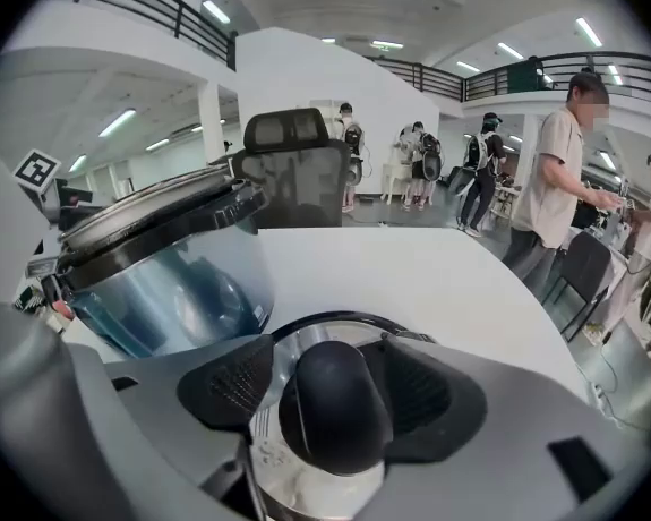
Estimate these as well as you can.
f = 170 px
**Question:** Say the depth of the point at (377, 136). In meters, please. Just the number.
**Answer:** 2.75

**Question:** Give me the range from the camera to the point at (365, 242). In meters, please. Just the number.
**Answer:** 0.42

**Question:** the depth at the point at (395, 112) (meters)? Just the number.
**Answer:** 2.47

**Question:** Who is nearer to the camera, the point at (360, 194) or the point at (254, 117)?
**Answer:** point at (254, 117)

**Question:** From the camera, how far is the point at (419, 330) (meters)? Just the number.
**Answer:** 0.22

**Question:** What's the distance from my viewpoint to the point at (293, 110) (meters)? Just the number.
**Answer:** 0.56

